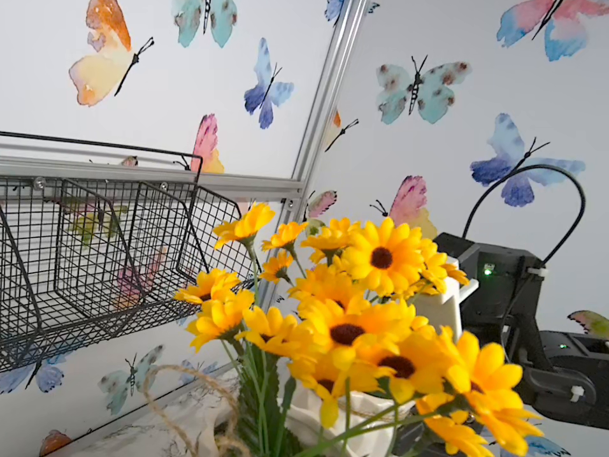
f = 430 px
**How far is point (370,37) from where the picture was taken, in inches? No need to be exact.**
36 in

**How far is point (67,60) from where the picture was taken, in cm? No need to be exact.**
42 cm

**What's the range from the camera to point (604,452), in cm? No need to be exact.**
79 cm

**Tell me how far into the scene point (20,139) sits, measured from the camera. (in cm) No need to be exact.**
39 cm

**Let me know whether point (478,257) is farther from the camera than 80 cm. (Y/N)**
N

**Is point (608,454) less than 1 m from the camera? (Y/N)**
Y

